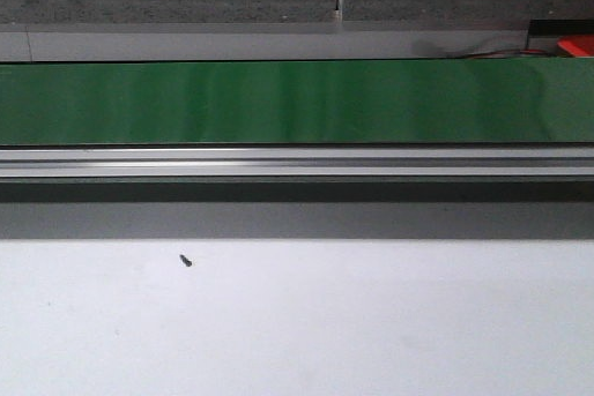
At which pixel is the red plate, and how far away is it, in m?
(579, 45), 0.655 m
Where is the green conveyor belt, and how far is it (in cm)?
(458, 99), 41.4 cm
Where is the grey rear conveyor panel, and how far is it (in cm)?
(104, 43), 68.9 cm
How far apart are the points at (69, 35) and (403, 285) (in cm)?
50.7
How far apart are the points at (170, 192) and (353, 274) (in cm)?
15.7
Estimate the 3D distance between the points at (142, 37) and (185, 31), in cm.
5.2
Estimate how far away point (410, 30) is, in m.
0.670
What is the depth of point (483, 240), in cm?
37.4
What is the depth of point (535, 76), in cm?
45.1
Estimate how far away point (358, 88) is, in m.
0.435
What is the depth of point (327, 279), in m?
0.344
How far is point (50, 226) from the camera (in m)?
0.399
